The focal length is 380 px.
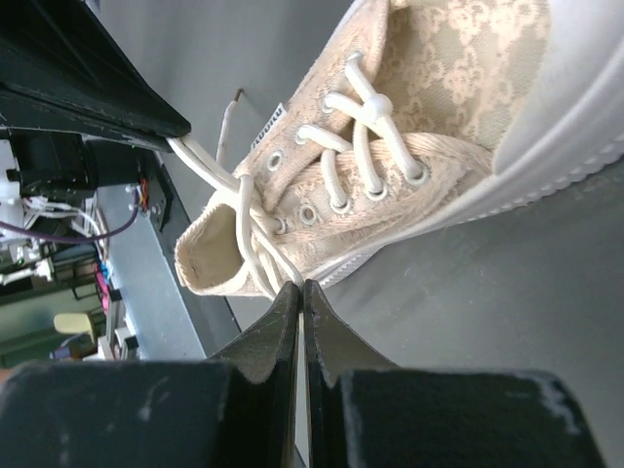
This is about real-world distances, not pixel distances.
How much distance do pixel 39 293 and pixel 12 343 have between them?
604 mm

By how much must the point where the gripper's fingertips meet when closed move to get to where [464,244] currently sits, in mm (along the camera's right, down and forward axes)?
(74, -17, 26)

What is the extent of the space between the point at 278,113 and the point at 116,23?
485 millimetres

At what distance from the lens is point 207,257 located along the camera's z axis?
0.229 meters

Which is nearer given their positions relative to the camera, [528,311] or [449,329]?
[528,311]

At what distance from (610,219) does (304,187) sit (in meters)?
0.108

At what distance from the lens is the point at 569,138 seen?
98 mm

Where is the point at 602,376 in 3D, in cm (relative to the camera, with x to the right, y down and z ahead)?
(10.8, 5.2, 14.1)

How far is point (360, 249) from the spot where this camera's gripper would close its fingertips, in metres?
0.031

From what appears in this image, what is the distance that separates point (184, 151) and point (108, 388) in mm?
152

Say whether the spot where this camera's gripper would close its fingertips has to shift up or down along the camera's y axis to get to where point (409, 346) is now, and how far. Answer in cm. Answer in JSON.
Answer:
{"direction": "down", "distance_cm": 4.1}

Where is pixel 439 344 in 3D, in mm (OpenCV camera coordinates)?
(66, 56, 198)

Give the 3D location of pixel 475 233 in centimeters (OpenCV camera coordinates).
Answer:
(7.3, -0.2, 16.9)

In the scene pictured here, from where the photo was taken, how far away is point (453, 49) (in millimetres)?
122

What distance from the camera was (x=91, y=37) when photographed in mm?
169

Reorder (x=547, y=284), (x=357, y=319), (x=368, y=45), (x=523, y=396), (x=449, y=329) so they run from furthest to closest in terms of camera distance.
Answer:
(x=357, y=319) > (x=449, y=329) > (x=547, y=284) > (x=368, y=45) > (x=523, y=396)

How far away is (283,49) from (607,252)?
0.210 meters

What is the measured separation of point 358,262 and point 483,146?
0.118m

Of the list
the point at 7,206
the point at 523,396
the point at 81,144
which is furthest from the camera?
the point at 7,206

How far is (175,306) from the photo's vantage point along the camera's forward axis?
0.545 metres

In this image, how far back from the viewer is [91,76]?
155mm

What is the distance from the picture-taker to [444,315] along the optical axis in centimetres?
19.2

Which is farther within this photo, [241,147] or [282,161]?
[241,147]

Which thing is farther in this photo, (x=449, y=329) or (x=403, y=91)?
(x=449, y=329)

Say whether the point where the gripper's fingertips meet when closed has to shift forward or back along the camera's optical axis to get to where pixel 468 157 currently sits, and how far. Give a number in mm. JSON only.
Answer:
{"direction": "back", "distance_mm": 36}

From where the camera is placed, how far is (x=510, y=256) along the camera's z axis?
159 millimetres

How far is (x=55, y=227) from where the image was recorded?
2.881 ft
